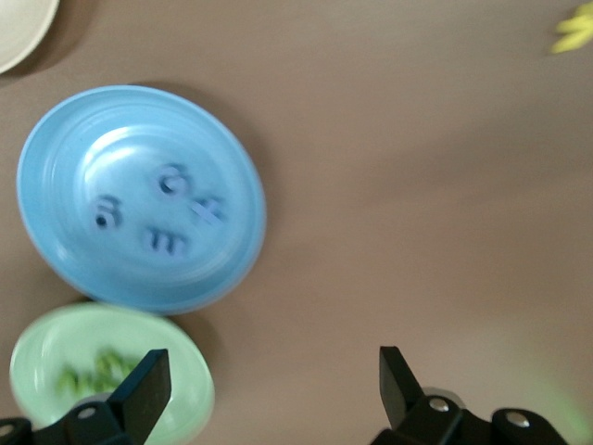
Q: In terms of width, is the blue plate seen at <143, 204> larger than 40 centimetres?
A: no
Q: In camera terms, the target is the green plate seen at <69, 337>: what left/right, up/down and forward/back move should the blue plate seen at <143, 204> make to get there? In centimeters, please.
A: left 9.4 centimetres / down 13.3 centimetres / forward 4.0 centimetres
